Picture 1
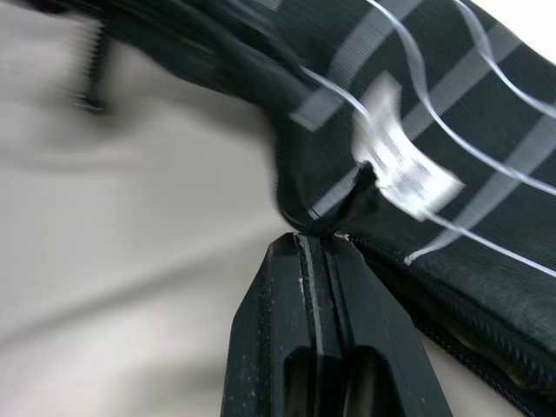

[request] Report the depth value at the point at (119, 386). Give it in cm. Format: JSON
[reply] {"estimate_cm": 9.9}
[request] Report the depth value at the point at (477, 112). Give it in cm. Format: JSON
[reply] {"estimate_cm": 13.0}
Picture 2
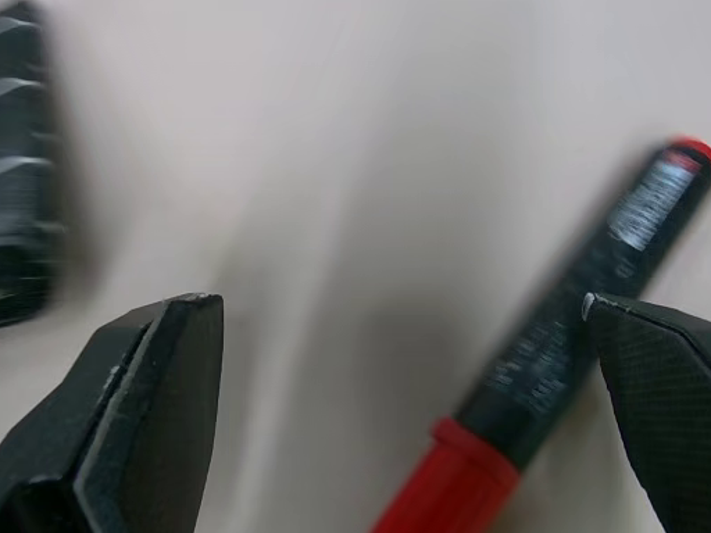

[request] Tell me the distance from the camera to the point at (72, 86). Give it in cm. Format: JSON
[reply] {"estimate_cm": 16.3}
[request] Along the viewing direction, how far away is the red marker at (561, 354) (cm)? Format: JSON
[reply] {"estimate_cm": 10.8}
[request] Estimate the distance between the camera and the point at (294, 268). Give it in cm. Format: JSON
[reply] {"estimate_cm": 12.9}
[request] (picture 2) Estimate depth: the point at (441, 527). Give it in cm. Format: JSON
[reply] {"estimate_cm": 9.7}
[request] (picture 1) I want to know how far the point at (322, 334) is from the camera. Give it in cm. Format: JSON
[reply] {"estimate_cm": 5.9}
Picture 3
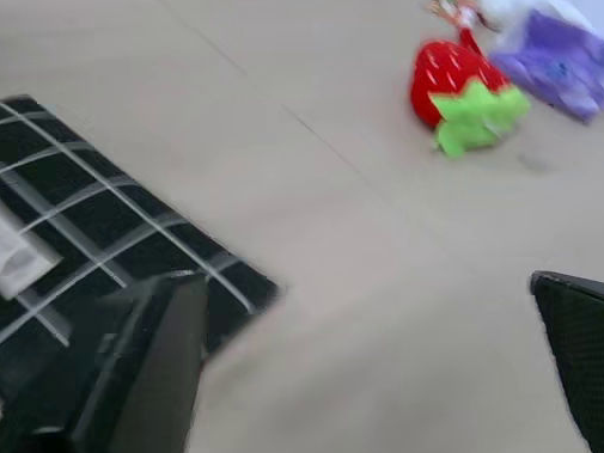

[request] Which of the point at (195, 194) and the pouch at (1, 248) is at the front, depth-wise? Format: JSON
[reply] {"estimate": "pouch at (1, 248)"}
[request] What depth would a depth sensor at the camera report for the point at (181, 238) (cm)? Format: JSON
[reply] {"estimate_cm": 25.9}
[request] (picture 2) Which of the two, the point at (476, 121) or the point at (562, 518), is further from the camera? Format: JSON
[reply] {"estimate": "point at (476, 121)"}
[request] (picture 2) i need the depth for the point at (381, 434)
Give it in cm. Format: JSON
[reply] {"estimate_cm": 11.0}
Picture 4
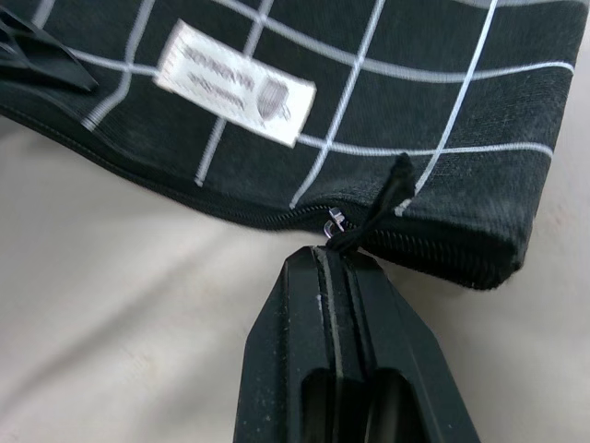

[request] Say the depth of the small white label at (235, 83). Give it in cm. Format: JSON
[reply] {"estimate_cm": 12.1}
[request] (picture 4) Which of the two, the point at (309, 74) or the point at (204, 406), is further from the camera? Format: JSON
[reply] {"estimate": "point at (309, 74)"}
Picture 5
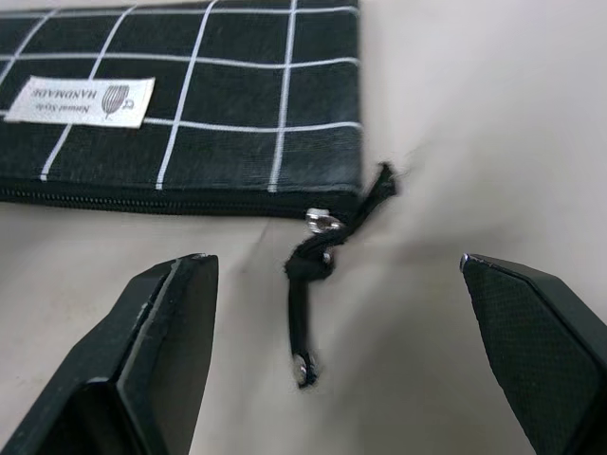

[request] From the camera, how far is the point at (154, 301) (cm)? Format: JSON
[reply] {"estimate_cm": 6.6}
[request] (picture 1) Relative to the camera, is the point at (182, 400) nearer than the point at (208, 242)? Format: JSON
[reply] {"estimate": true}
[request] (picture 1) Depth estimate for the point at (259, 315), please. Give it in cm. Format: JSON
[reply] {"estimate_cm": 6.4}
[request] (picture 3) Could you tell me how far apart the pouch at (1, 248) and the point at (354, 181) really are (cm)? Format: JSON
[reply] {"estimate_cm": 21.0}
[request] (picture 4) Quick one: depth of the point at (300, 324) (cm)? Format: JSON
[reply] {"estimate_cm": 6.2}
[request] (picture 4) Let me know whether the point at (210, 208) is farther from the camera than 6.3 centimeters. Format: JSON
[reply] {"estimate": true}
